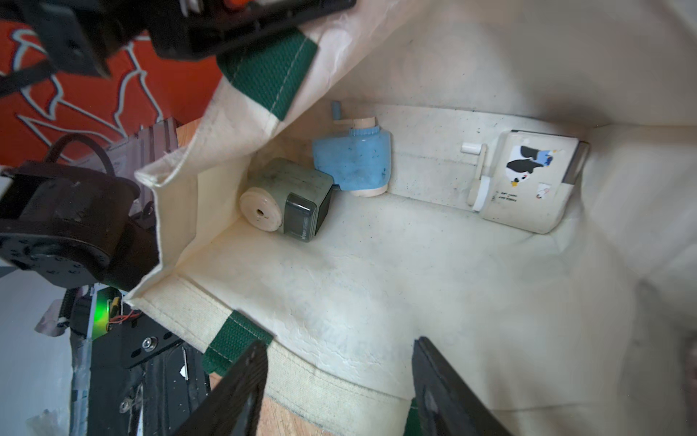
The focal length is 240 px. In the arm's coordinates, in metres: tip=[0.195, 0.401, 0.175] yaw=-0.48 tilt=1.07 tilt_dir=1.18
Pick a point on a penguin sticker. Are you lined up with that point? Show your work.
Penguin sticker: pixel (526, 158)
Going straight down, the gripper lands at: (364, 371)
Offset right in the picture ≈ 0.146 m
Offset up in the picture ≈ 0.140 m
Picture right, in the arm's axes = (cos(yaw), sin(yaw)) = (cos(-0.48), sin(-0.48)) = (0.887, -0.462)
Picture up, in the arm's axes = (-sin(yaw), cos(yaw)) = (0.462, 0.887)
Move = offset right × picture right + offset up × picture up = 0.146 × (0.887, -0.462) + 0.140 × (0.462, 0.887) = (0.194, 0.057) m
Target = tip + move = (0.195, 0.401) + (0.194, 0.057) = (0.389, 0.458) m
Length of the move = √(0.194² + 0.057²) = 0.202 m
Lined up (within 0.02 m)? 0.202 ≥ 0.02, so no
